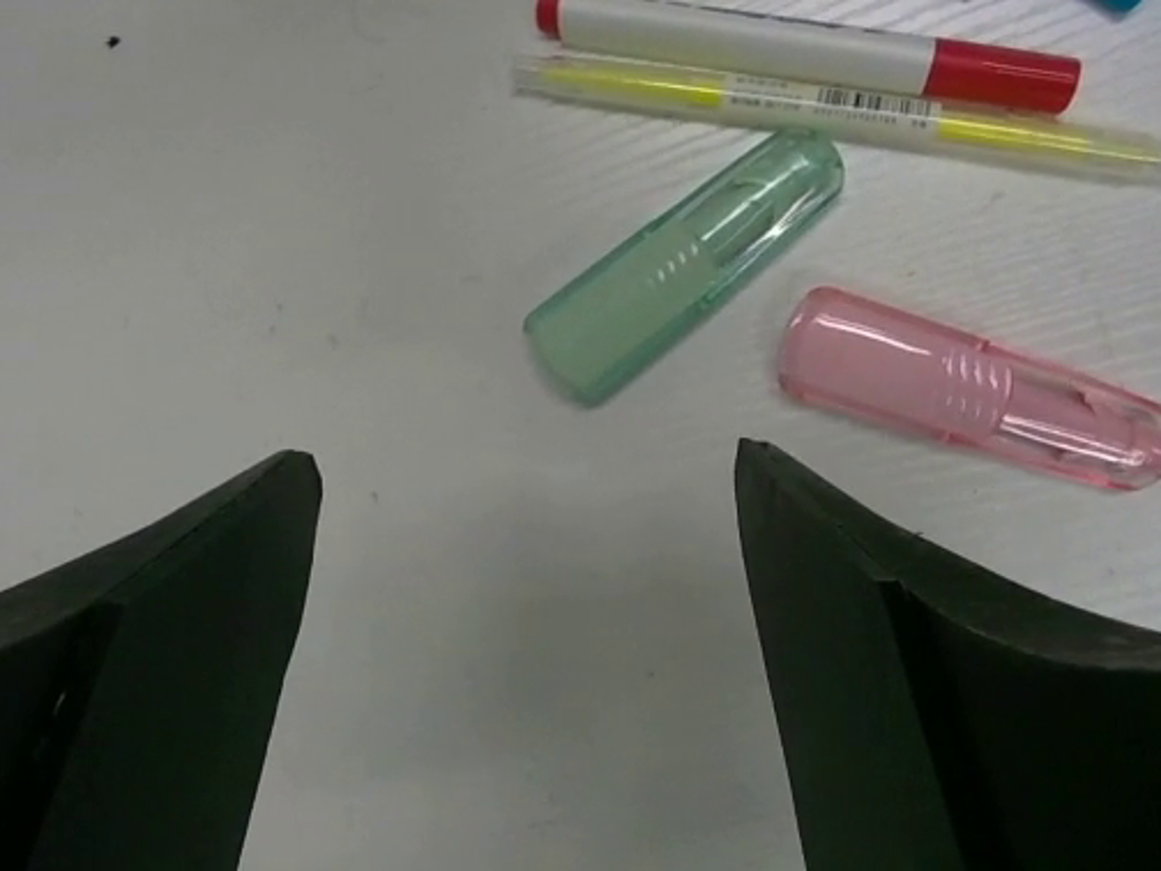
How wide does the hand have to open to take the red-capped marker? Close to 0.5 in.
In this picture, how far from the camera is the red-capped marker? I'd say 8.2 in.
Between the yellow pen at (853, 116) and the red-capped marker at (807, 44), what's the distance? About 0.8 in, straight-line.
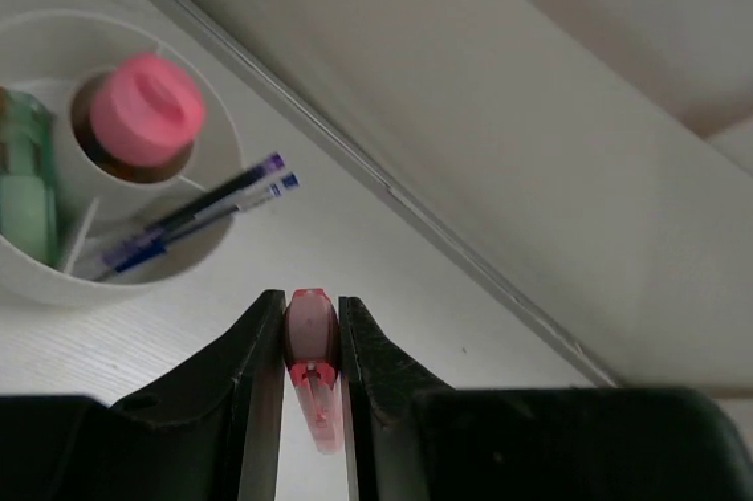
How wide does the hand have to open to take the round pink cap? Close to 2.0 in.
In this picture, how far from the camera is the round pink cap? I'd say 8.5 in.
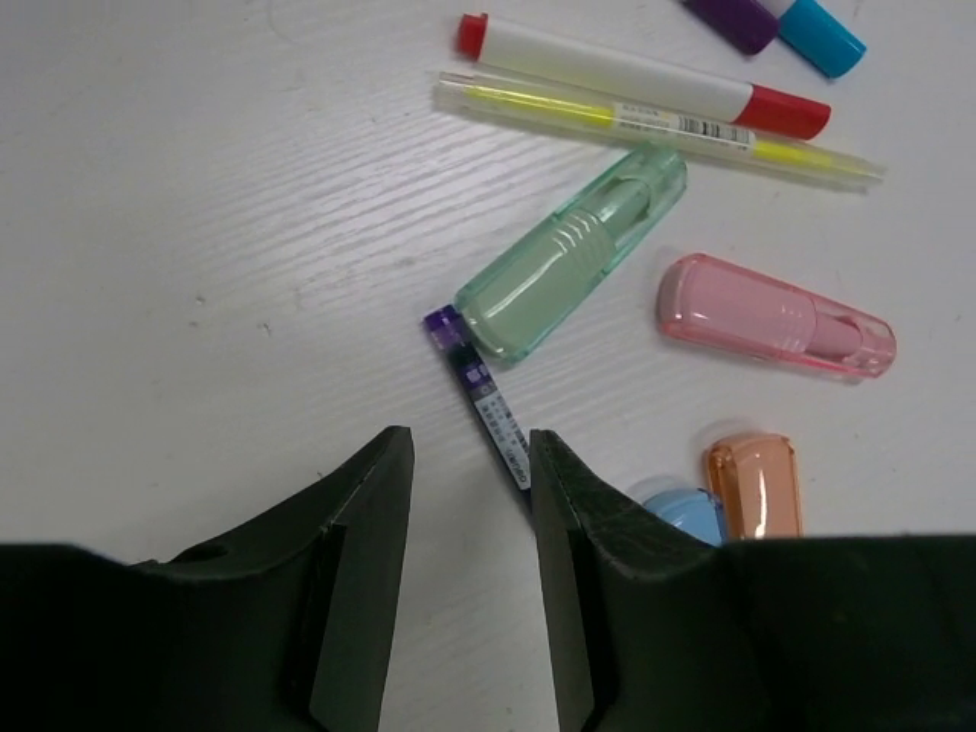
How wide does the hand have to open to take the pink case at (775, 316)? Close to 1.0 in.
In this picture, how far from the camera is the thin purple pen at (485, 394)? I'd say 6.9 in.
